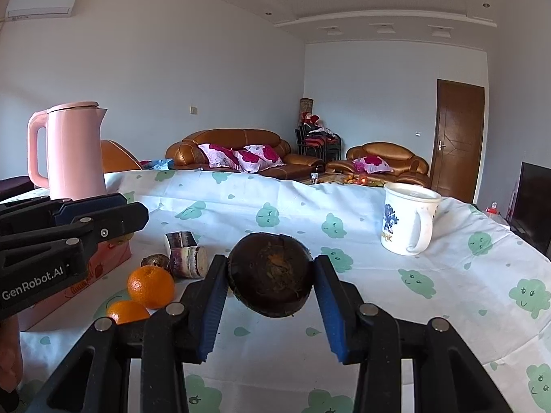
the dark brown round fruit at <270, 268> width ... 4 cm
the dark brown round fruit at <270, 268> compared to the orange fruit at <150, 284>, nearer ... the dark brown round fruit
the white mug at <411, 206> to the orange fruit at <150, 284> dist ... 34 cm
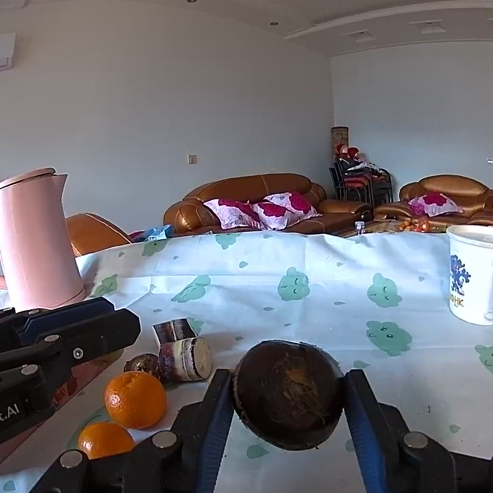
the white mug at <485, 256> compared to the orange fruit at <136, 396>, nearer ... the orange fruit
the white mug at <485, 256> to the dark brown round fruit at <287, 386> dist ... 28 cm
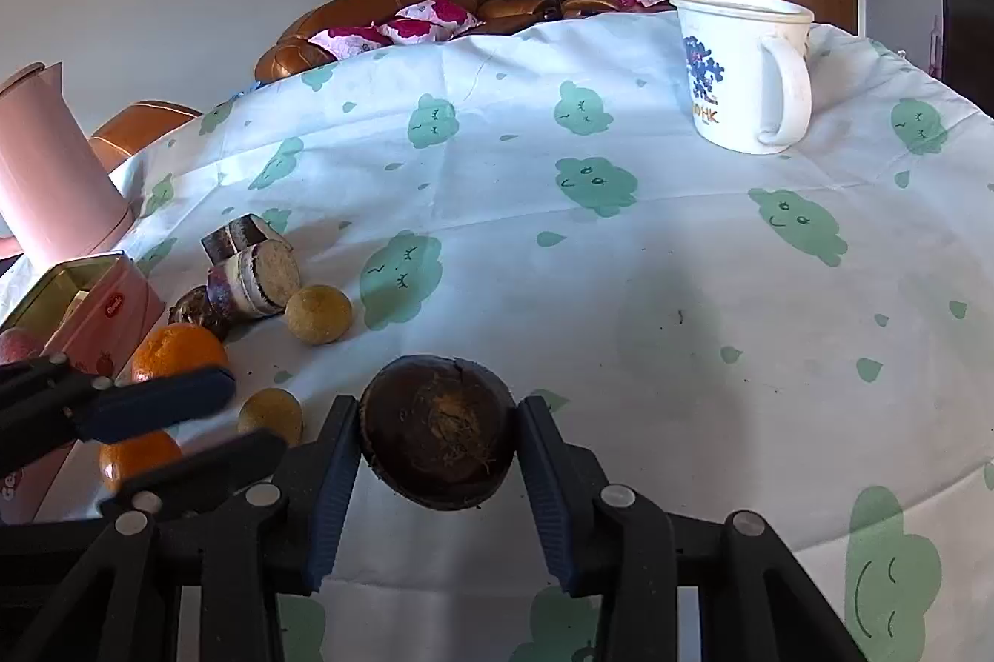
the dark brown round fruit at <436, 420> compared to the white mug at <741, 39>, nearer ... the dark brown round fruit
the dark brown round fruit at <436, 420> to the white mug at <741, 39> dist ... 26 cm
